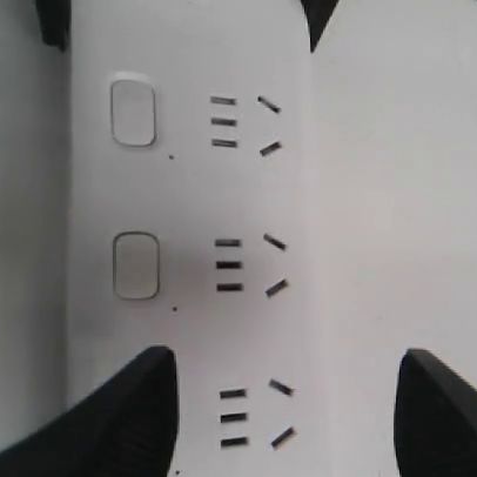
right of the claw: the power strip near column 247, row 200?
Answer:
No
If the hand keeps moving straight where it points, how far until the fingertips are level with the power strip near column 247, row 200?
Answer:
5.9 cm
